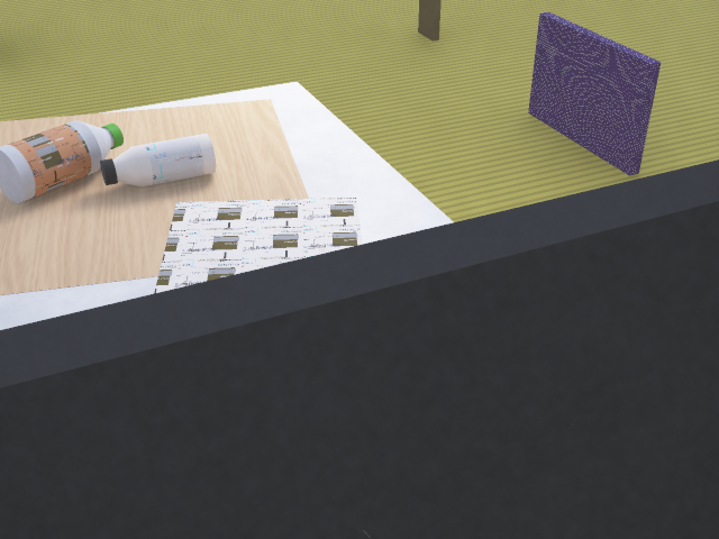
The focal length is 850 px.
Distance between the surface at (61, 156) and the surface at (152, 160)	0.103 m
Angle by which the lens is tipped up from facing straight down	57 deg
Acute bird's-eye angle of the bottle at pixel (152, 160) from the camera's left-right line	25 deg
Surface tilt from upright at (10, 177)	0 deg
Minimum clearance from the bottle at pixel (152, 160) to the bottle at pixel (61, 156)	0.016 m
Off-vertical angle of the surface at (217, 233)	90 deg
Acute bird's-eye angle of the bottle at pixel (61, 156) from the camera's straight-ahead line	40 deg
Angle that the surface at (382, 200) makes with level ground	0 deg
